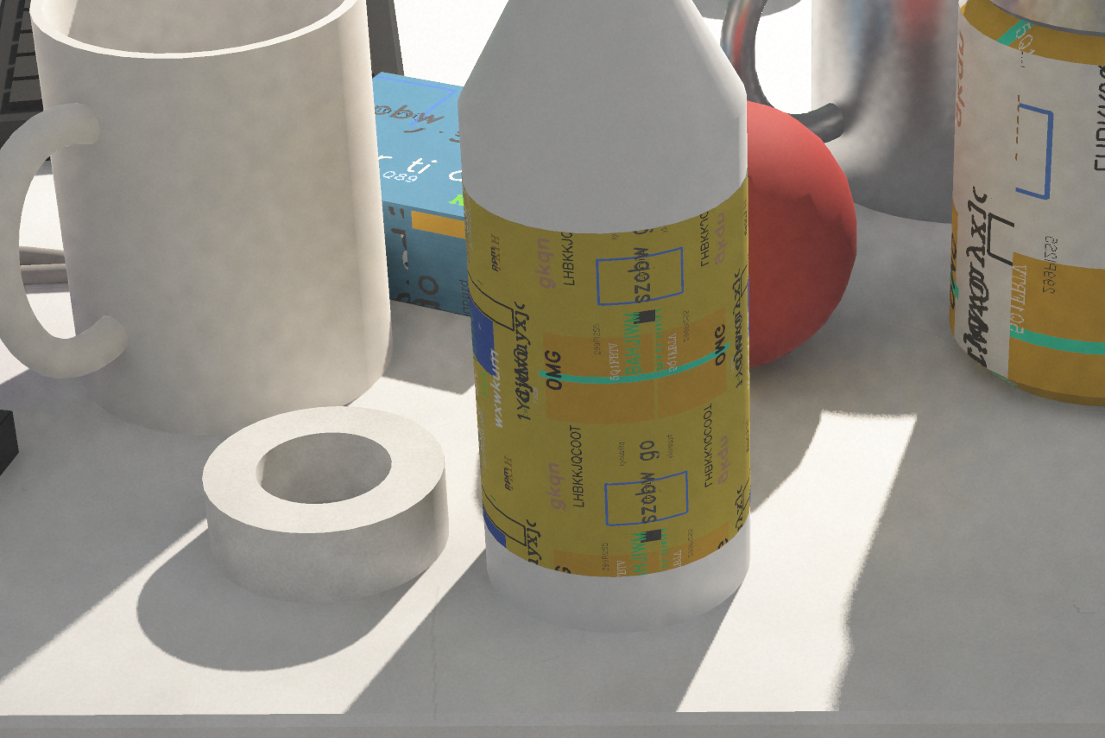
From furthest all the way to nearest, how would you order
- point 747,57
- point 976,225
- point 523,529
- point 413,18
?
point 413,18 > point 747,57 > point 976,225 > point 523,529

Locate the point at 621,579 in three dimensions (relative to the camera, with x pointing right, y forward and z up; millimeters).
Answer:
(15, 628, -46)

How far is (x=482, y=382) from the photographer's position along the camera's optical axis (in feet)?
2.052

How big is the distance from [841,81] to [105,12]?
21.0cm

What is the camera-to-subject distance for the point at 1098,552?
0.655m

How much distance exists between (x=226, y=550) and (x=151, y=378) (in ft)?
0.245

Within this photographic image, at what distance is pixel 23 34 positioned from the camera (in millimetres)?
910

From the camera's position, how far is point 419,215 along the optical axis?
758 mm

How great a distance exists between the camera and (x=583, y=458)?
0.613m

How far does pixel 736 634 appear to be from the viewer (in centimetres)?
63.2

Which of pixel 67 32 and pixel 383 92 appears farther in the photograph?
pixel 383 92

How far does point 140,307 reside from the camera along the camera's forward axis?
0.704 m

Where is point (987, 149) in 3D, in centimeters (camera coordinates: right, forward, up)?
(10.6, 69.2, 5.4)

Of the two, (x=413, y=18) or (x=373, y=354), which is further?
(x=413, y=18)

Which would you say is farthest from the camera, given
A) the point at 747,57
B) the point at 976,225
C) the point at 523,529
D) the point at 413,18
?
the point at 413,18

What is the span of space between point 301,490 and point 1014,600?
0.565ft

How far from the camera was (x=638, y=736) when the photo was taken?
2.000 ft

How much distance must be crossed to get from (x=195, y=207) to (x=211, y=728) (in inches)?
5.42

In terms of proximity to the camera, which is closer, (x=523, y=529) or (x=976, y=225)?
(x=523, y=529)

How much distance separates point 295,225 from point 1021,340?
0.182 meters

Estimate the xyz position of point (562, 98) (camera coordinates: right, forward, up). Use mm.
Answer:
(2, 579, 55)

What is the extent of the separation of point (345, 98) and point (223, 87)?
0.118 feet

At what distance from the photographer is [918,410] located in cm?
71.4
